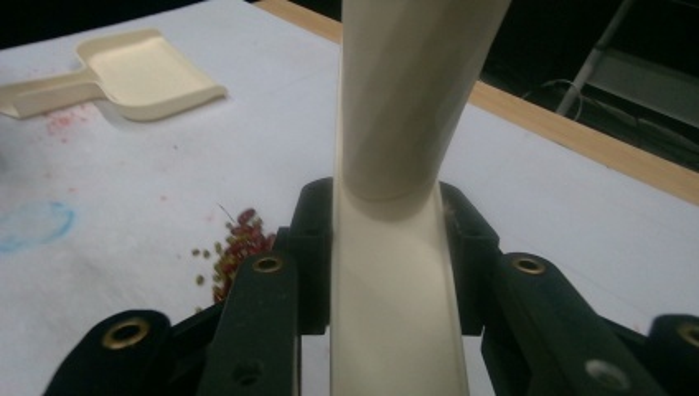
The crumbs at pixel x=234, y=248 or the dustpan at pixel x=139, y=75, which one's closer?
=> The crumbs.
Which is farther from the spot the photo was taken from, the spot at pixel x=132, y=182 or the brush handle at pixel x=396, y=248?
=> The spot at pixel x=132, y=182.
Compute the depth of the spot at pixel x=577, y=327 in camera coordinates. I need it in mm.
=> 56 mm.
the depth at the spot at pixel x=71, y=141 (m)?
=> 0.315 m.
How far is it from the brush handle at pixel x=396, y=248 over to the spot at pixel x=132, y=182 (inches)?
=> 10.8 in.
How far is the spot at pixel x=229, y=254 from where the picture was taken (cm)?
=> 24.4 cm.
